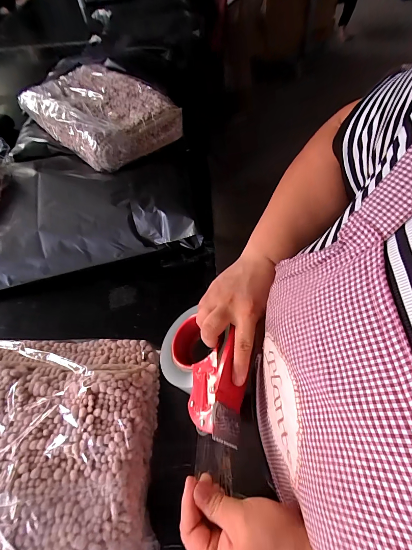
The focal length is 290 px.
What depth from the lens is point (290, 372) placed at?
24.7 centimetres

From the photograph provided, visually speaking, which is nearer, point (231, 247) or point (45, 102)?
point (45, 102)

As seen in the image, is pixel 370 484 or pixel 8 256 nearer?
pixel 370 484

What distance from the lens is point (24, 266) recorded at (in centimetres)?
55.7

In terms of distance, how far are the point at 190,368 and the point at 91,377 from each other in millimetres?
142

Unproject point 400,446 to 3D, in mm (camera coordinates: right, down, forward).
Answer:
(106, 93, 157)

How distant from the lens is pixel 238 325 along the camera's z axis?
33.4cm

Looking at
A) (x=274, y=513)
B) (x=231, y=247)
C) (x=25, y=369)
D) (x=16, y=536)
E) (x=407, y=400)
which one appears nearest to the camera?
(x=407, y=400)

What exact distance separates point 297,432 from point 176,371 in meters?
0.179

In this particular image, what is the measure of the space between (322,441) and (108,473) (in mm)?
263

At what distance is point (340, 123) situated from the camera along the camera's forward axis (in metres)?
0.355

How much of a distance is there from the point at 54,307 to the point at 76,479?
29.9 cm

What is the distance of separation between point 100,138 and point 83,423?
1.724 feet

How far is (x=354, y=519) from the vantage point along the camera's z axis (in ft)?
0.553

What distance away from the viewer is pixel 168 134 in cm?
66.9

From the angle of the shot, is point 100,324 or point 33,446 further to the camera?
point 100,324

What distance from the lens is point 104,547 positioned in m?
0.302

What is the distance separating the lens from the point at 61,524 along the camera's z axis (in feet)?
1.023

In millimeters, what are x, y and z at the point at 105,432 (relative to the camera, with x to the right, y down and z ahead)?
(-125, 196, 359)

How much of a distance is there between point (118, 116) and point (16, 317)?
48.2 cm

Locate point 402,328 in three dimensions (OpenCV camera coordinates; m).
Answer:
(0.118, 0.032, 0.174)

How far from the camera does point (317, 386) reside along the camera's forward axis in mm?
213

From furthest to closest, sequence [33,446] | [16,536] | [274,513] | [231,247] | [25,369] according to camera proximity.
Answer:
[231,247] > [25,369] > [33,446] > [16,536] > [274,513]
